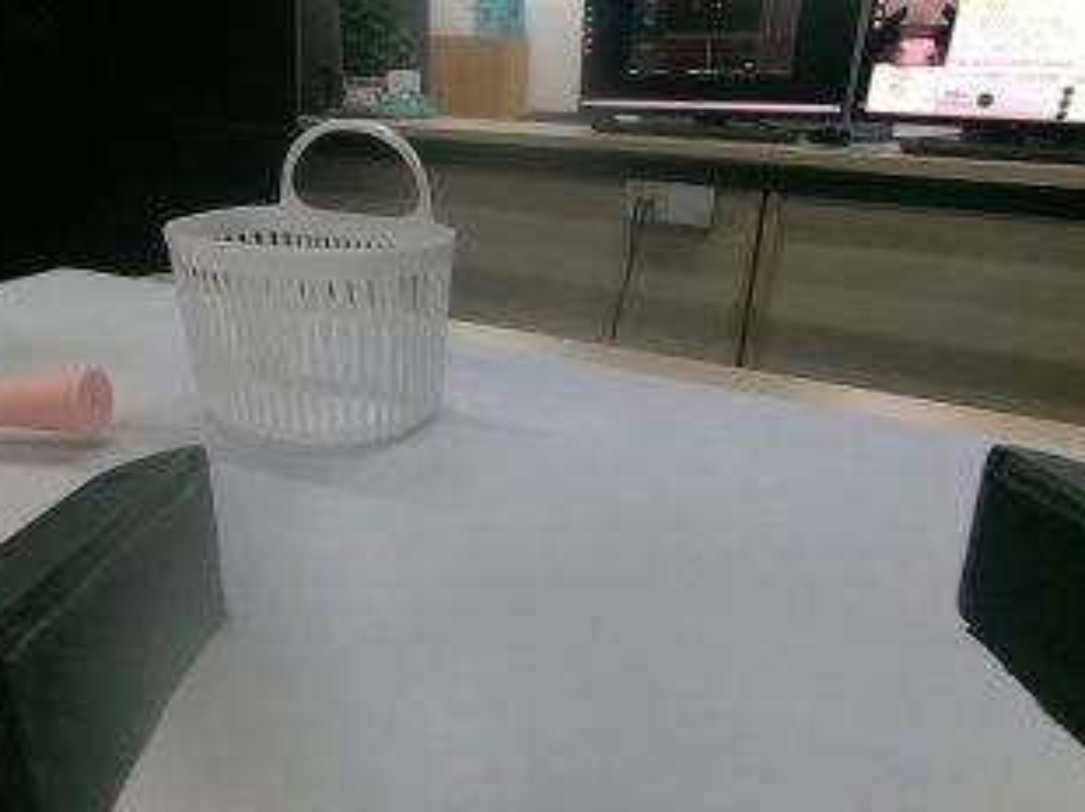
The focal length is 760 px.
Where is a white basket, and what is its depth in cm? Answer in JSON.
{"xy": [313, 288], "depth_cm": 32.0}
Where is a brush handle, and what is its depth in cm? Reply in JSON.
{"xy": [54, 400], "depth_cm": 33.0}
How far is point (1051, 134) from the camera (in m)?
1.447
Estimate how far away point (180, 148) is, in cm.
125.0
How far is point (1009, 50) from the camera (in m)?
1.432
